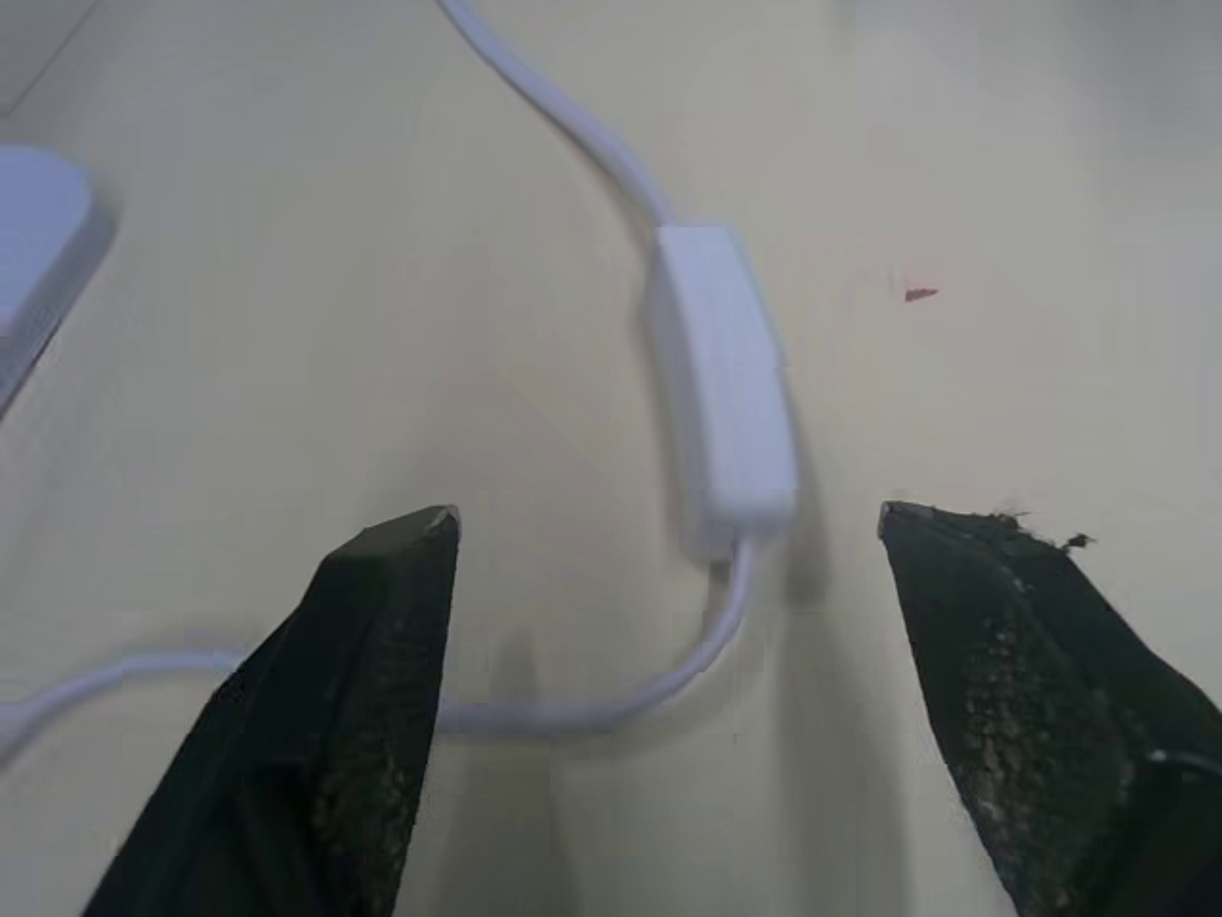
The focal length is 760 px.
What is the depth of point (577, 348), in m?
0.158
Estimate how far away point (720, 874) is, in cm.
11.2
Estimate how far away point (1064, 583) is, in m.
0.072
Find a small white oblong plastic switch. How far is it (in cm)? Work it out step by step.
Position in the image: (711, 323)
Edges: (666, 397), (781, 378)
Apparent size = √((781 - 666)² + (397 - 378)²) = 117 px
True size ≈ 2.1 cm
Distance from the camera = focal length × true size / apparent size = 760 × 2.1 / 117 = 13.6 cm
